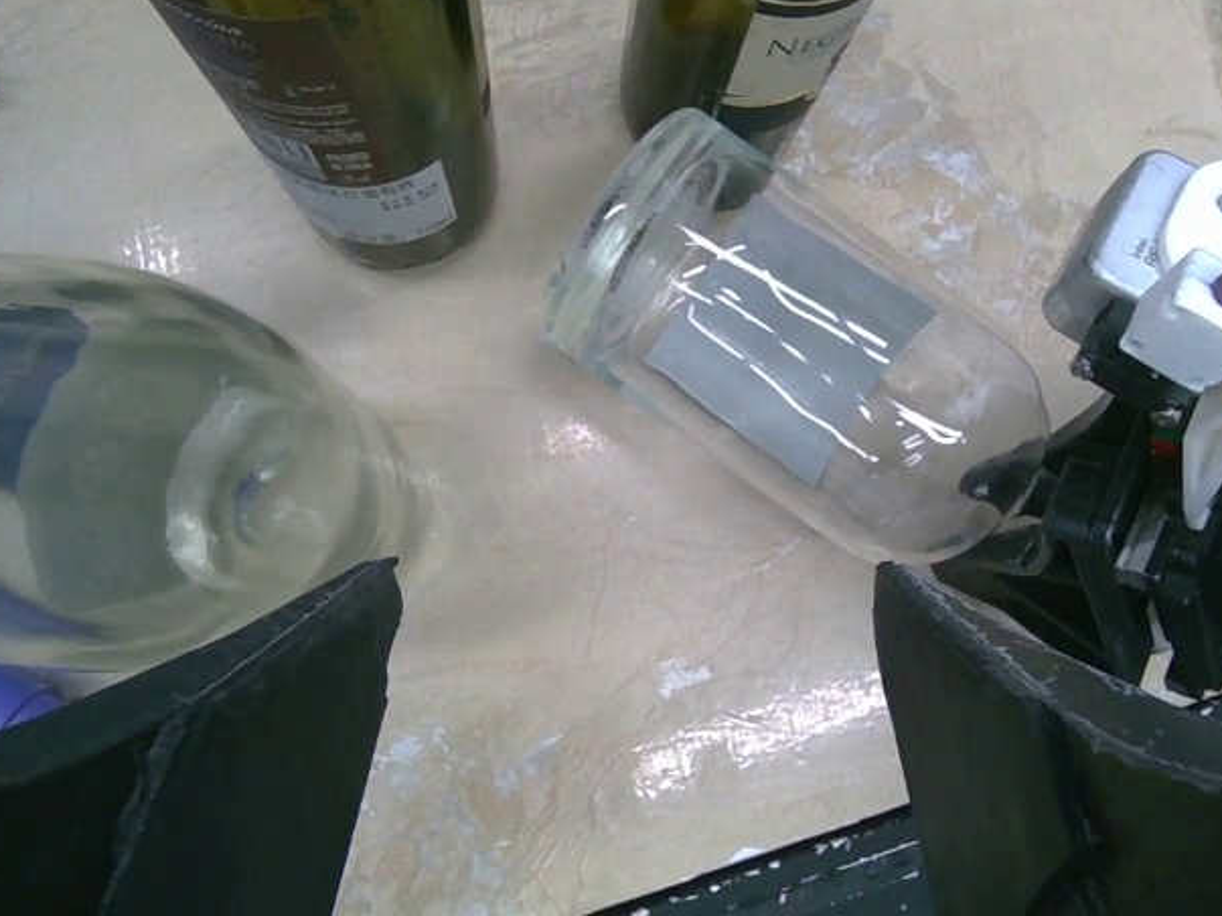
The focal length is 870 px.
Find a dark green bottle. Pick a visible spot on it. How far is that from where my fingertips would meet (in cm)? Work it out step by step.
Where the fingertips would meet: pixel (635, 581), depth ≈ 14.8 cm
Dark green bottle: pixel (748, 9), depth ≈ 23.1 cm
Forward = object depth - fingertip depth = 23.1 - 14.8 = 8.3 cm
Right of the fingertips ≈ 2.6 cm
Down from the fingertips ≈ -13.8 cm
Straight-line distance = sqrt(forward^2 + right^2 + down^2) = sqrt(8.3^2 + 2.6^2 + (-13.8)^2) = 16.3 cm
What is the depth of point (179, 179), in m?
0.321
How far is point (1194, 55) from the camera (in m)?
0.393
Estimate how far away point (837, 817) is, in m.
0.322
